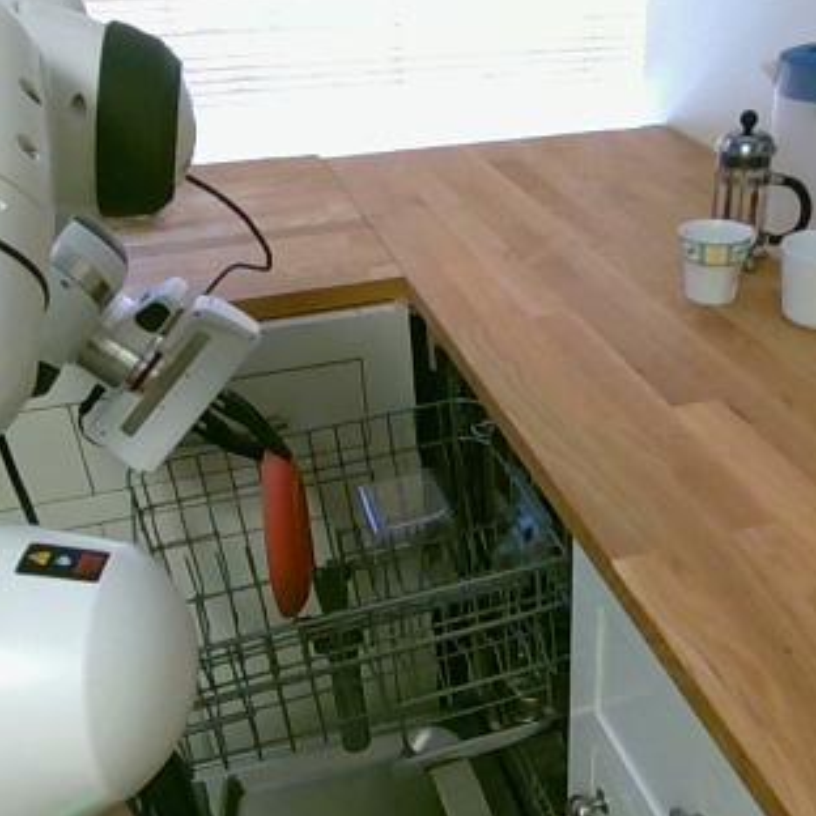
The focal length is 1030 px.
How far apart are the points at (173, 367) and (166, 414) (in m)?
0.052
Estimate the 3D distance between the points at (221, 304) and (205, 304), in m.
0.022
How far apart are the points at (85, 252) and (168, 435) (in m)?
0.225
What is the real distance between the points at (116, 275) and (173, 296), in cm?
7.2
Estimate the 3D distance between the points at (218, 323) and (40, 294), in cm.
17.4
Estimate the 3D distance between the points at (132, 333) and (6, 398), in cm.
14.4
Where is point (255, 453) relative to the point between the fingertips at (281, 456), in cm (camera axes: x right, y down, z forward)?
-2.3, -0.2, -1.7
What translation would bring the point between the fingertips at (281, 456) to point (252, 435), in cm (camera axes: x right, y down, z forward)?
-2.3, -2.1, -2.7
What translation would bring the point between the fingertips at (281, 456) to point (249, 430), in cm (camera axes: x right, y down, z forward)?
-2.5, -2.6, -3.0
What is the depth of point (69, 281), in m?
0.878
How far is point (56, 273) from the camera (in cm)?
87.5
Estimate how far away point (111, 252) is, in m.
0.904
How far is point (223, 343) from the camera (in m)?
1.016
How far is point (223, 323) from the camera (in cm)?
100.3
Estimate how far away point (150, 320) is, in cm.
98.3
